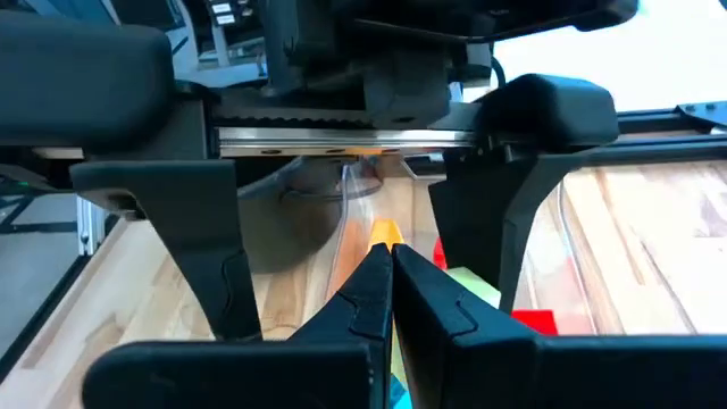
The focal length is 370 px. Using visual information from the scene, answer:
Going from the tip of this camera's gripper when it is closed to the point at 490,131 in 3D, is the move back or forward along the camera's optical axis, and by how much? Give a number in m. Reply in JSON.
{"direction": "forward", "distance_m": 0.030}

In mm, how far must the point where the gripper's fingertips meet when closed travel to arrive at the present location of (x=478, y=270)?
44

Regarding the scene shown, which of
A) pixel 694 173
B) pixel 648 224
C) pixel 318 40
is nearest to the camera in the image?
pixel 318 40

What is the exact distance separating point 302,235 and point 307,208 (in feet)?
0.108

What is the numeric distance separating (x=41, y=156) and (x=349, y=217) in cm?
33.8

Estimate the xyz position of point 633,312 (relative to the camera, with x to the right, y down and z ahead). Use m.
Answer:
(0.220, 0.090, 0.297)

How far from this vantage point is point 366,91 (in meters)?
0.100

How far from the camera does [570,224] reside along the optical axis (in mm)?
367

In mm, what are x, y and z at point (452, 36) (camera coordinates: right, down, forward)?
(25, -45, 100)

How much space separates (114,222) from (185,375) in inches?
20.47

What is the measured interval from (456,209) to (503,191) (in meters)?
0.026

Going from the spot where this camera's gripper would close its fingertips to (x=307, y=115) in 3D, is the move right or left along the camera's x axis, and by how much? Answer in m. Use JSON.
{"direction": "left", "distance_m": 0.026}

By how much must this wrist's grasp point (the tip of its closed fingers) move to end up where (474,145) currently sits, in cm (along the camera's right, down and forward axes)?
(3.2, -4.0, 3.1)

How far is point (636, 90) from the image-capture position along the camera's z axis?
50.5 cm

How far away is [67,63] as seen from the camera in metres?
0.064

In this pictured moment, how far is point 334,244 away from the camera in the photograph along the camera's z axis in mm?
391

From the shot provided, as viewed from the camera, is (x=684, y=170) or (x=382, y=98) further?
(x=684, y=170)

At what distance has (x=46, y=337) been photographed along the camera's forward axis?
36.0 centimetres

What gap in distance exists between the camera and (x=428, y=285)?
0.252ft

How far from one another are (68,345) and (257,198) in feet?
0.844

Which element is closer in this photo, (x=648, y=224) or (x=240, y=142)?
(x=240, y=142)

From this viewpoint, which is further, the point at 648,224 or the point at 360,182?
the point at 360,182

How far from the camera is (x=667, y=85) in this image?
500 millimetres

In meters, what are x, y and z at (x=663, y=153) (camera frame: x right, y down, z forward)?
(0.335, -0.054, 0.406)

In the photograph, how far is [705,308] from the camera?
0.292 m

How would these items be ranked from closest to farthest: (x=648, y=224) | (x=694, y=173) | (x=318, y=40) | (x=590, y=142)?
(x=318, y=40) < (x=590, y=142) < (x=648, y=224) < (x=694, y=173)

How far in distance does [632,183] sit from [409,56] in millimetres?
403
